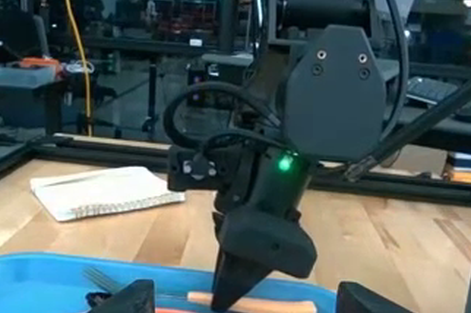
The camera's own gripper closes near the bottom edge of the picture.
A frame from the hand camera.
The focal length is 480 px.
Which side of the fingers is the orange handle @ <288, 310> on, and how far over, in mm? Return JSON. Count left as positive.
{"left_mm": -65}
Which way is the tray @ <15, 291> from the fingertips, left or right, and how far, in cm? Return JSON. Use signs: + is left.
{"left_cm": 17.6}
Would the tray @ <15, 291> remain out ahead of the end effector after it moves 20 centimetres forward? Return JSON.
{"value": true}
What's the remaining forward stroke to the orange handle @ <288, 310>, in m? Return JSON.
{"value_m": 0.259}
